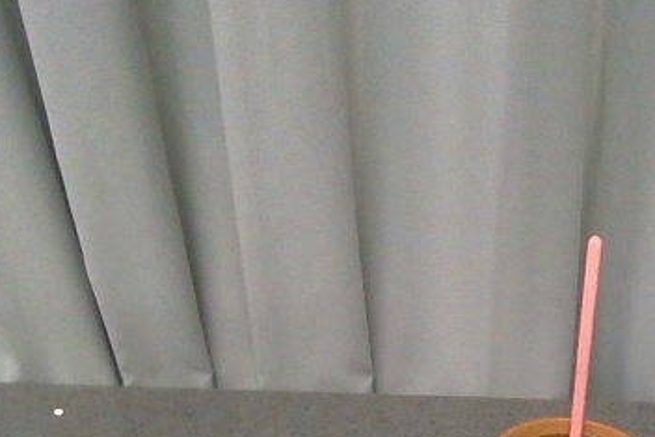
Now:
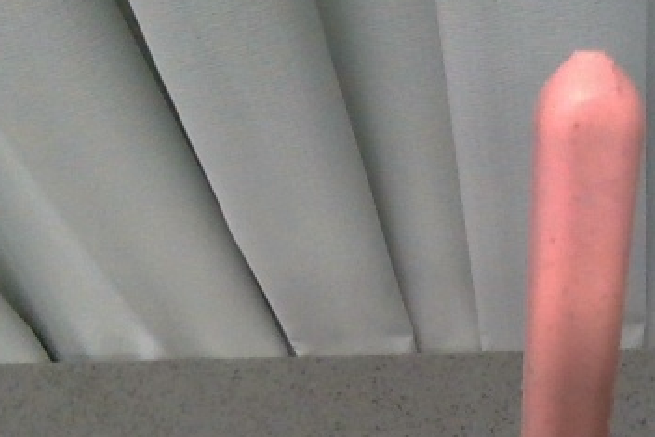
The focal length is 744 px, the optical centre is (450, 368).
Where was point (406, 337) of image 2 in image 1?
[207, 374]
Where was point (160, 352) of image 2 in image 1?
[19, 376]
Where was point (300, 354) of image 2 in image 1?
[126, 384]
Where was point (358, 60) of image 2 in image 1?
[185, 173]
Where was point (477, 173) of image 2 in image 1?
[249, 244]
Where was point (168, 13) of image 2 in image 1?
[67, 124]
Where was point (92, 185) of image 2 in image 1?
out of view
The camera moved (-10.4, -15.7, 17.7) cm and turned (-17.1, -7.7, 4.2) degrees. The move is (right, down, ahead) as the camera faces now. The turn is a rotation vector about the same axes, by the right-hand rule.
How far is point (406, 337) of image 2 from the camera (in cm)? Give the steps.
In image 1: (207, 374)
Lens distortion: small
Without the rotation = (207, 374) rotated by (17.1, 7.7, -4.2) degrees = (300, 164)
Disparity in y = 164 - 337 = -173 px
Pixels from centre = 164 - 368 = -204 px
Depth = (focal length * move down - pixels from centre * move ahead) / disparity = (744 * (-15.7) - (-204) * 17.7) / (-173) = (-11680.8 - (-3610.8)) / (-173) = -8070 / (-173) = 46.6 cm
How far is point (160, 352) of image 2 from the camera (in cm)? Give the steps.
In image 1: (19, 376)
Lens distortion: small
Without the rotation = (19, 376) rotated by (17.1, 7.7, -4.2) degrees = (125, 183)
Disparity in y = 183 - 352 = -169 px
Pixels from centre = 183 - 368 = -185 px
Depth = (focal length * move down - pixels from centre * move ahead) / disparity = (744 * (-15.7) - (-185) * 17.7) / (-169) = (-11680.8 - (-3274.5)) / (-169) = -8406.3 / (-169) = 49.7 cm
